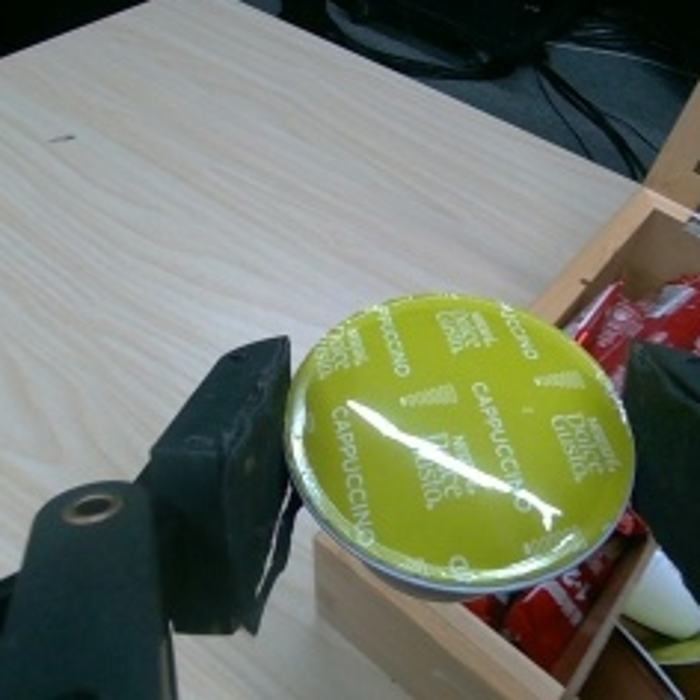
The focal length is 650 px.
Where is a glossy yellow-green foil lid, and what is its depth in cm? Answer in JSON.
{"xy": [461, 449], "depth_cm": 8.0}
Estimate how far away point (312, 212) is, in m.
0.391
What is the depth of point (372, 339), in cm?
9.2
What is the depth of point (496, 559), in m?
0.072
